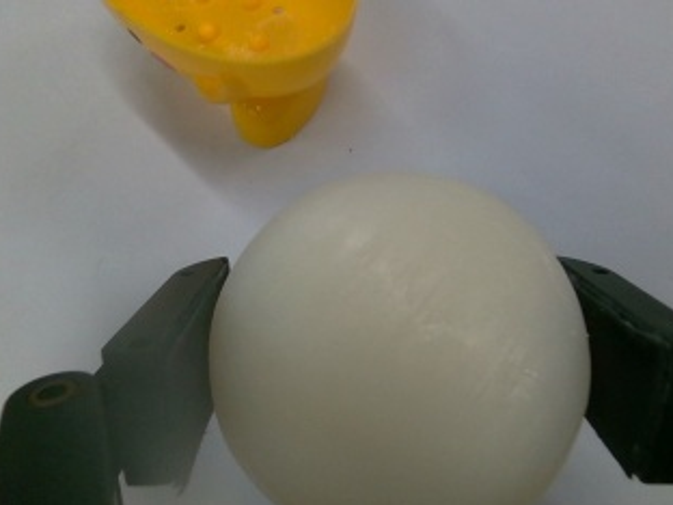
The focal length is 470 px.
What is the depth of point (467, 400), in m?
0.065
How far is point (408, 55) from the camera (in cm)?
19.2
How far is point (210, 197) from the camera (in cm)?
18.0
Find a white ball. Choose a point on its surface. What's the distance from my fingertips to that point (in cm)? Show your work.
Where the fingertips would meet: at (383, 286), depth ≈ 11.2 cm
White ball: at (400, 346), depth ≈ 6.6 cm
Forward = object depth − fingertip depth = 6.6 − 11.2 = -4.6 cm
Right of the fingertips ≈ -0.1 cm
Down from the fingertips ≈ 0.6 cm
Distance = √(forward² + right² + down²) = √((-4.6)² + (-0.1)² + 0.6²) = 4.6 cm
